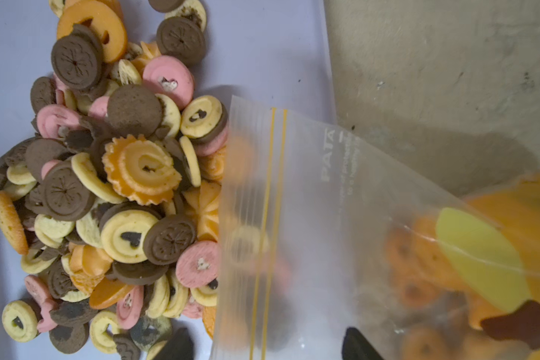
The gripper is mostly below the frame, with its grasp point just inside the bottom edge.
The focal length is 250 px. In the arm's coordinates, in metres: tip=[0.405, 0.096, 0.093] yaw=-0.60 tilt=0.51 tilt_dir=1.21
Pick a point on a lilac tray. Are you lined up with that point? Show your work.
Lilac tray: pixel (266, 62)
Spot straight below the gripper: (282, 283)
Offset right in the picture ≈ -0.012 m
Offset up in the picture ≈ 0.140 m
Picture right, in the arm's axes = (cos(yaw), sin(yaw)) = (cos(-0.60), sin(-0.60)) = (0.825, -0.565)
Picture up, in the arm's axes = (-sin(yaw), cos(yaw)) = (0.565, 0.825)
Move = offset right × picture right + offset up × picture up = -0.012 × (0.825, -0.565) + 0.140 × (0.565, 0.825) = (0.069, 0.122) m
Goal = tip + move = (0.405, 0.096) + (0.069, 0.122) = (0.474, 0.218) m
Length of the move = √(0.069² + 0.122²) = 0.140 m
Lined up (within 0.02 m)? 0.140 ≥ 0.02, so no
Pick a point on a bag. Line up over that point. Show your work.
Bag: pixel (481, 287)
Spot straight below the gripper: (282, 283)
Offset right in the picture ≈ 0.096 m
Offset up in the picture ≈ 0.014 m
Picture right, in the arm's axes = (cos(yaw), sin(yaw)) = (cos(-0.60), sin(-0.60)) = (0.825, -0.565)
Picture up, in the arm's axes = (-sin(yaw), cos(yaw)) = (0.565, 0.825)
Move = offset right × picture right + offset up × picture up = 0.096 × (0.825, -0.565) + 0.014 × (0.565, 0.825) = (0.087, -0.043) m
Goal = tip + move = (0.405, 0.096) + (0.087, -0.043) = (0.492, 0.053) m
Length of the move = √(0.087² + (-0.043)²) = 0.097 m
Lined up before the move (within 0.02 m)? 0.097 ≥ 0.02, so no
